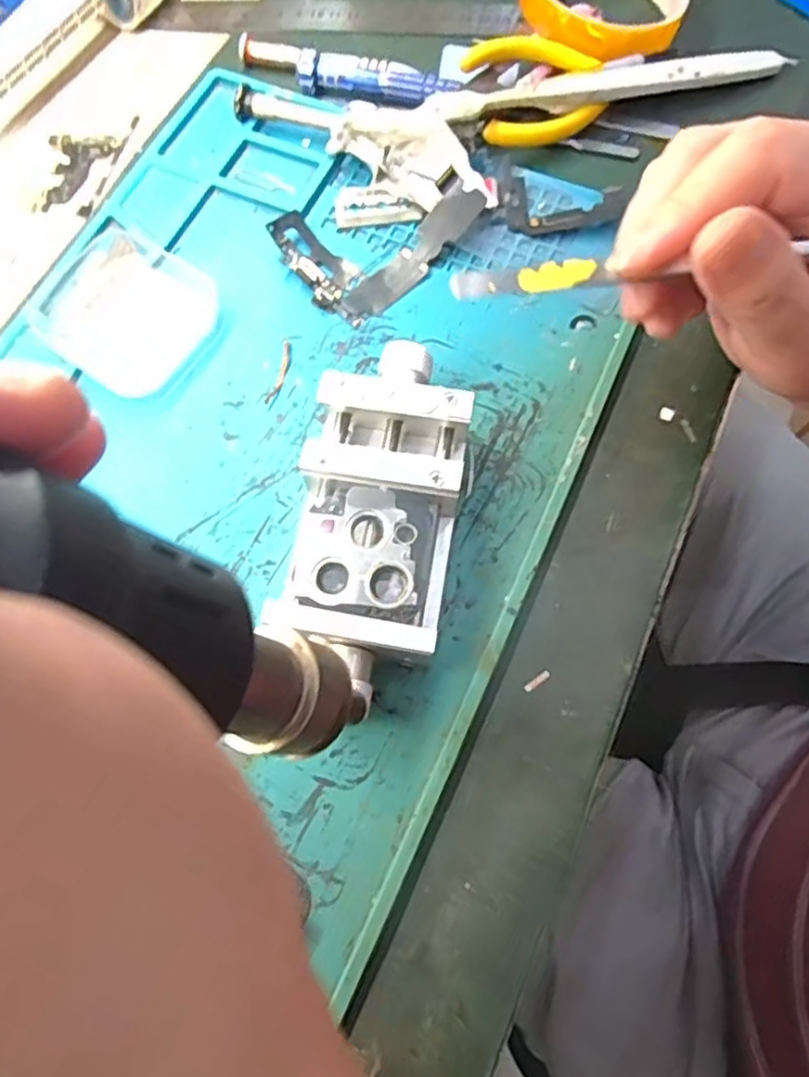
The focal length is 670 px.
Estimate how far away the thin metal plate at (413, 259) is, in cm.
29.8
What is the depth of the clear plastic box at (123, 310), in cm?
29.3
